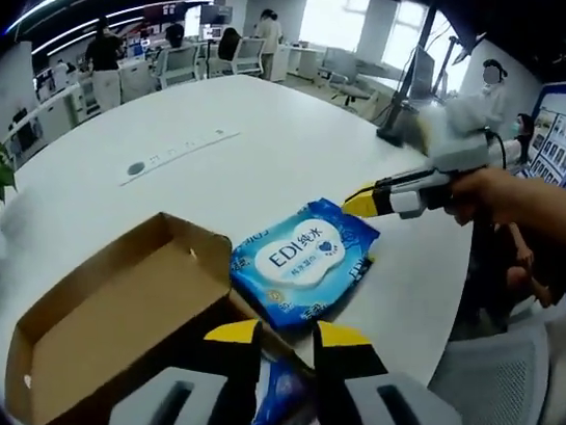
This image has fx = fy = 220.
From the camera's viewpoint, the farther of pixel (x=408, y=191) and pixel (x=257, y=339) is pixel (x=408, y=191).
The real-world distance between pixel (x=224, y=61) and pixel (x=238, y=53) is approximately 23.8 cm.
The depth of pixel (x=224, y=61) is 228.3 cm.
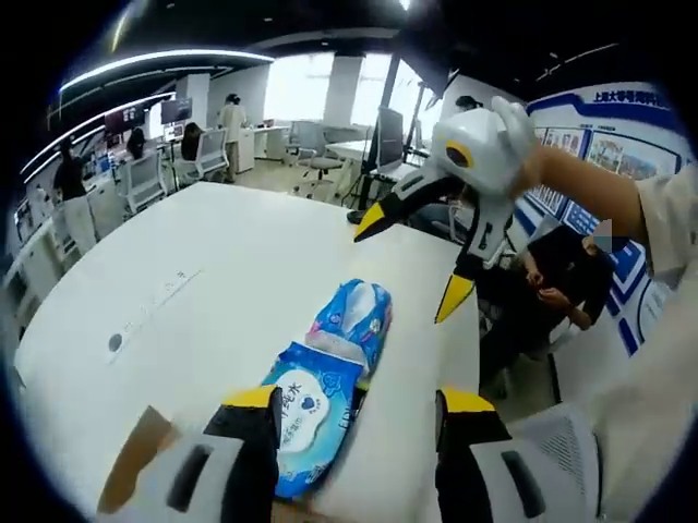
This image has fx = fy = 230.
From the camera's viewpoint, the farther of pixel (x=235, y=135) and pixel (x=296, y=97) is pixel (x=296, y=97).
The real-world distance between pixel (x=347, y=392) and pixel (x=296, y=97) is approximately 498.9 cm.
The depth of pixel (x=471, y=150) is 13.3 cm.
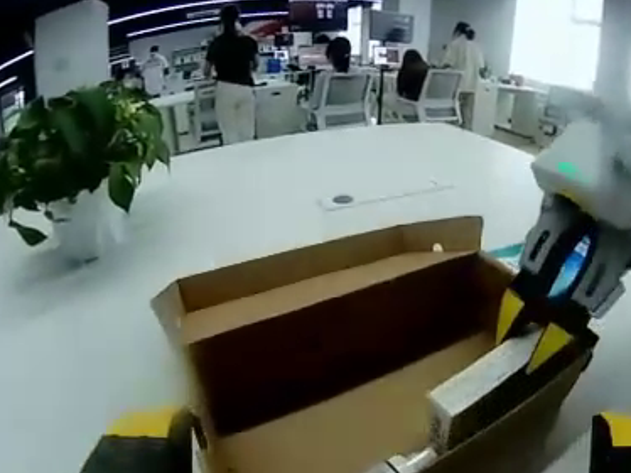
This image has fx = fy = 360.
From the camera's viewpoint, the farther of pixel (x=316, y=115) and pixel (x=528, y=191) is pixel (x=316, y=115).
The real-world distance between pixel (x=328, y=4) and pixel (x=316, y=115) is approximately 124.7 cm.
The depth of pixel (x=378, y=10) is 318.5 cm.
